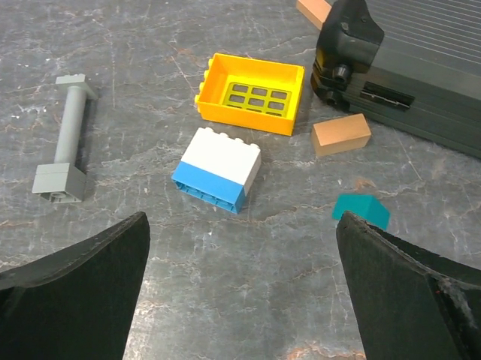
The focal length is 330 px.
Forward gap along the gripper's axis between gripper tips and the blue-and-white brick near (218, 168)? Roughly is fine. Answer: 4 inches
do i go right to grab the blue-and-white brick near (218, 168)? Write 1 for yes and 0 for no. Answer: 0
